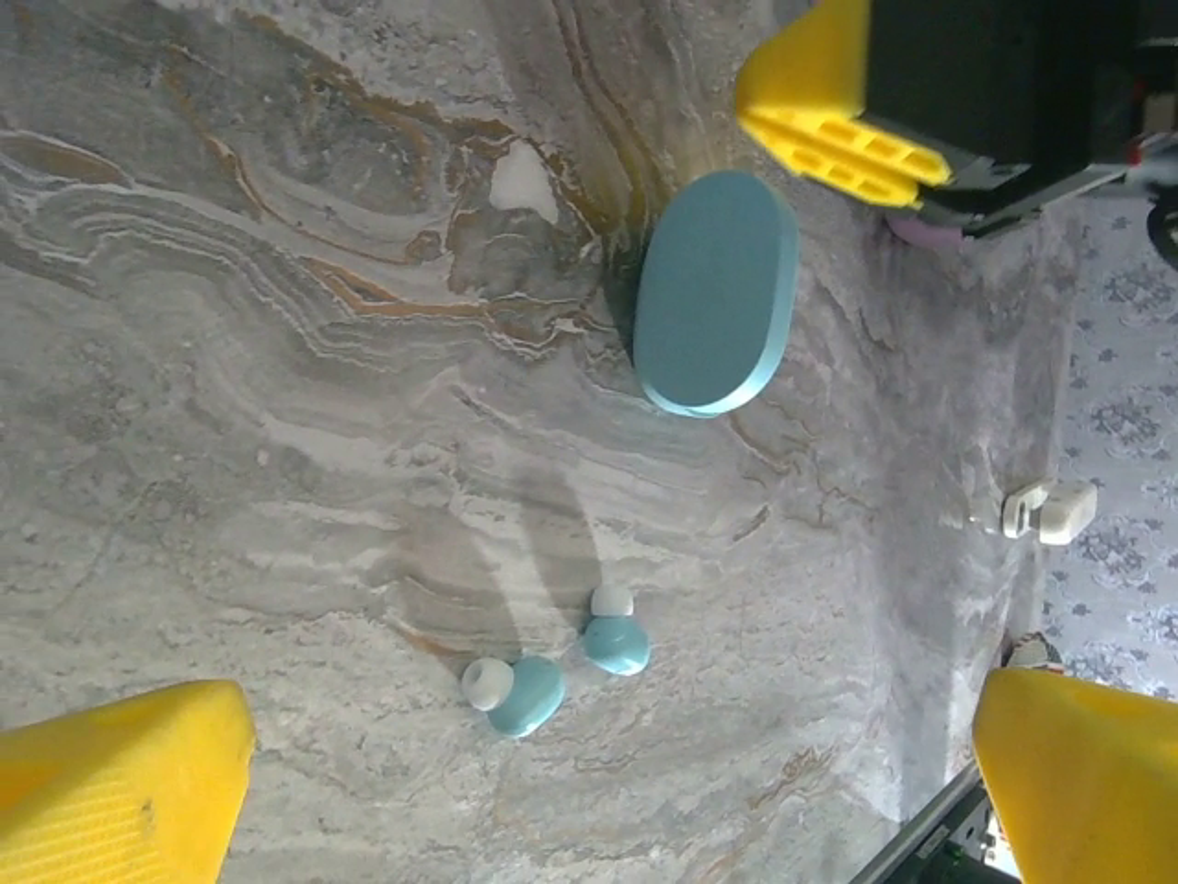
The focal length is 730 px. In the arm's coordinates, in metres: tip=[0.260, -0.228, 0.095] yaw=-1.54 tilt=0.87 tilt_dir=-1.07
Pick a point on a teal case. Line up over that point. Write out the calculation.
Teal case: at (718, 290)
Spot straight below the gripper: (320, 587)
Gap right in the picture ≈ 0.088 m
Gap up in the picture ≈ 0.065 m
Picture right, in the arm's axes = (cos(yaw), sin(yaw)) = (cos(-1.54), sin(-1.54)) = (0.031, -1.000)
Picture up, in the arm's axes = (-sin(yaw), cos(yaw)) = (1.000, 0.031)
Move = gap right × picture right + gap up × picture up = 0.088 × (0.031, -1.000) + 0.065 × (1.000, 0.031) = (0.068, -0.086) m
Goal = tip + move = (0.260, -0.228) + (0.068, -0.086) = (0.328, -0.314) m
Distance to move = √(0.068² + (-0.086)²) = 0.110 m
Lined up before the move (within 0.02 m)? 0.110 ≥ 0.02, so no
